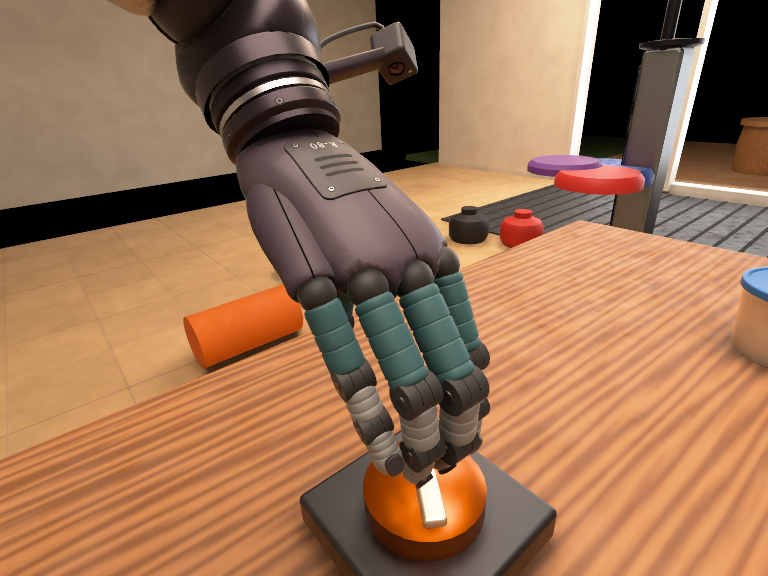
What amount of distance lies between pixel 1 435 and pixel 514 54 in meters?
5.454

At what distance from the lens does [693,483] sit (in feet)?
1.188

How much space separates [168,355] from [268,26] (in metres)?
2.091

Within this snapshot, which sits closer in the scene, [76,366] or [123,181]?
[76,366]

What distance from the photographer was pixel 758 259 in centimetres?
77.6

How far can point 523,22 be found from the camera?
471.7cm

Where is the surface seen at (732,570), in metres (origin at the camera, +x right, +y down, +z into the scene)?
(0.242, 0.196, 0.298)

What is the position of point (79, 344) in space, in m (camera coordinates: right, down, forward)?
(-1.507, 0.280, 2.126)

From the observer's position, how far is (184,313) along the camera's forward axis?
2.377 m

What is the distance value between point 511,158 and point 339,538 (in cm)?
559.2

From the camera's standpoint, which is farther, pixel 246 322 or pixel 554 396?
pixel 246 322

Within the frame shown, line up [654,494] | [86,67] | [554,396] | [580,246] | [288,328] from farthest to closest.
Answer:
[86,67]
[288,328]
[580,246]
[554,396]
[654,494]

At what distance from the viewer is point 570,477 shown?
1.223 feet

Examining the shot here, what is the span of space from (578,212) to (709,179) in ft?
5.902

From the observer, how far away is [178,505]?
36.5 centimetres

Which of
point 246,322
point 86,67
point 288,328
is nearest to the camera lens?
point 246,322

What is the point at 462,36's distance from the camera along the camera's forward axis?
17.578ft

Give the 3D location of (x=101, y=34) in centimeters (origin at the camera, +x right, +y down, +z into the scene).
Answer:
(-328.0, -294.3, 498.9)

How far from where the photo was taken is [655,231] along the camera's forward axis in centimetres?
318.7

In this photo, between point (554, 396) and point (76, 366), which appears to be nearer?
point (554, 396)

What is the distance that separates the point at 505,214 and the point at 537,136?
1.828 meters

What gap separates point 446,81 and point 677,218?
3536mm

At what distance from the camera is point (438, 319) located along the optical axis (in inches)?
6.71
